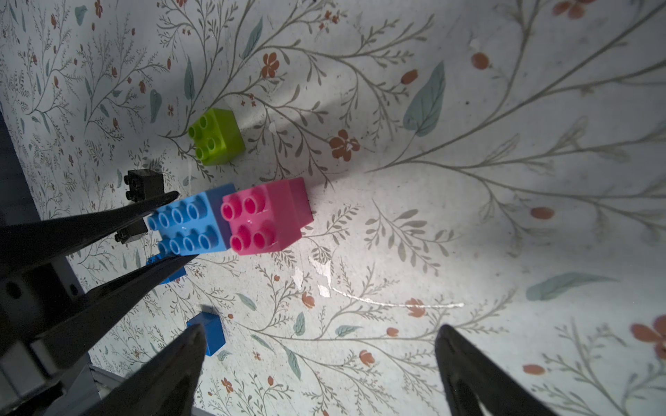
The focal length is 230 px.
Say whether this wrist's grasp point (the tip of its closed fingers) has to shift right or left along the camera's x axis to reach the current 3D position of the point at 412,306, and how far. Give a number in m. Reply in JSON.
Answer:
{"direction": "right", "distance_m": 0.056}

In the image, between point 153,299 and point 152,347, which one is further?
point 152,347

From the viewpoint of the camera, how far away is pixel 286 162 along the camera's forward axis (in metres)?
0.172

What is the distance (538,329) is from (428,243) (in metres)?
0.064

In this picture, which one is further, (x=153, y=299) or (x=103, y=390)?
(x=103, y=390)

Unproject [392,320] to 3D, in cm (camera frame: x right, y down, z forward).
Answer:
(4.6, 7.3, 15.5)

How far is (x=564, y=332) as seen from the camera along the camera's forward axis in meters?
0.113

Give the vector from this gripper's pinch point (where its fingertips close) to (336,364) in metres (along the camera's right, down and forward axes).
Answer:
(0.010, 0.069, 0.091)

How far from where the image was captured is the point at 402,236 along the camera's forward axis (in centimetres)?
14.1

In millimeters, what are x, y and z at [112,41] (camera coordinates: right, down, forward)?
(-226, -162, 248)

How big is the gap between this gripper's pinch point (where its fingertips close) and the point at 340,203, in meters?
0.081

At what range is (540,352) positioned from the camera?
0.390 feet

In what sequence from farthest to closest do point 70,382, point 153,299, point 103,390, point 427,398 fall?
1. point 103,390
2. point 153,299
3. point 427,398
4. point 70,382

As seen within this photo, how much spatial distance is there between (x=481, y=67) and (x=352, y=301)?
0.486 ft

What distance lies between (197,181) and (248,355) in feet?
0.570

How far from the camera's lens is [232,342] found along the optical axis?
0.250 m

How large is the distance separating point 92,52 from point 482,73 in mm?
398

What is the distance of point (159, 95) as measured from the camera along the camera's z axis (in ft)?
0.748

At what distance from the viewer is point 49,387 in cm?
10.8

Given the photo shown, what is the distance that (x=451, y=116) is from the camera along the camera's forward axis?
0.118m

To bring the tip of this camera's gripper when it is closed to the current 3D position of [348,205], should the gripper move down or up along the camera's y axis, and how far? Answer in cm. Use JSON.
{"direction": "up", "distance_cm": 5.0}

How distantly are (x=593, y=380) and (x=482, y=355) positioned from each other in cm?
9.2

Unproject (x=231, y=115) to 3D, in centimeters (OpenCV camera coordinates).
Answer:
(-7.3, -6.5, 18.5)

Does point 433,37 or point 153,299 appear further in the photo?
point 153,299

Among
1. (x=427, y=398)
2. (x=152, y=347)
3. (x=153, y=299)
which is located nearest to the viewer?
(x=427, y=398)

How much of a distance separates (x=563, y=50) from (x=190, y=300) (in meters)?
0.353

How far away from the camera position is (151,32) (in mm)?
215
